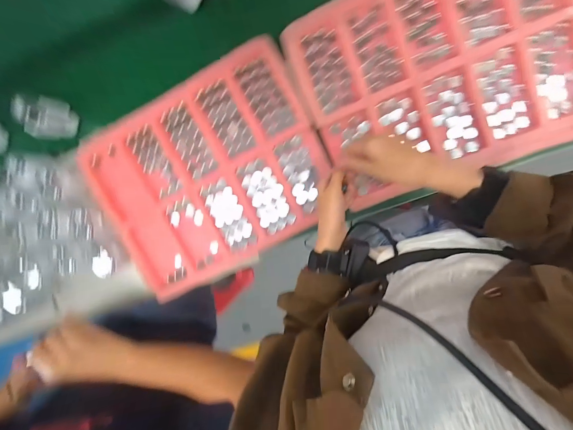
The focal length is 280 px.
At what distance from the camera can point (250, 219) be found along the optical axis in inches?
21.09

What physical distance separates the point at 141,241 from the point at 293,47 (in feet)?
1.506

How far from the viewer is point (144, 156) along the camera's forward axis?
538mm

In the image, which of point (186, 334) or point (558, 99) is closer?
point (558, 99)

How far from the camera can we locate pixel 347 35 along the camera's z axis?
0.458m

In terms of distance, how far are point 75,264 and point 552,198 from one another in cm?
74.8

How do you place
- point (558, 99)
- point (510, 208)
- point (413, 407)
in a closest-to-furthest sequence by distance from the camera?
1. point (413, 407)
2. point (510, 208)
3. point (558, 99)

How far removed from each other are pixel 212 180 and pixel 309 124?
0.210 m

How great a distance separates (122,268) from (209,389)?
0.359 meters

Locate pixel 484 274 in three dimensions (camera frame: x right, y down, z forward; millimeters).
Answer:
(209, 62, 294)

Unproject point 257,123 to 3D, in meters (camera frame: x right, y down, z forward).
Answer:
(-0.054, -0.169, 0.511)

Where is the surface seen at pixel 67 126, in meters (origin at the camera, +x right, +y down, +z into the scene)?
(-0.452, -0.184, 0.575)

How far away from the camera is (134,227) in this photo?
1.799 feet

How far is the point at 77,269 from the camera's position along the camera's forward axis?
564 millimetres

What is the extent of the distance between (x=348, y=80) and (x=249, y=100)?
0.588 ft

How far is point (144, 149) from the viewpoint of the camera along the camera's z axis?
21.16 inches

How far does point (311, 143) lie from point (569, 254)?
37.0 cm

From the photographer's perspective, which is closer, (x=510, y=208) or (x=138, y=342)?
(x=510, y=208)

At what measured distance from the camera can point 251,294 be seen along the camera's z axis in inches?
51.42

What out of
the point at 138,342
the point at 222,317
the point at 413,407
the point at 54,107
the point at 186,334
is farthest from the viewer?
the point at 222,317

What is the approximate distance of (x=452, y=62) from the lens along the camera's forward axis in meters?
0.462

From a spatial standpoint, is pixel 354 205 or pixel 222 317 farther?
pixel 222 317

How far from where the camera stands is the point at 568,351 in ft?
0.492
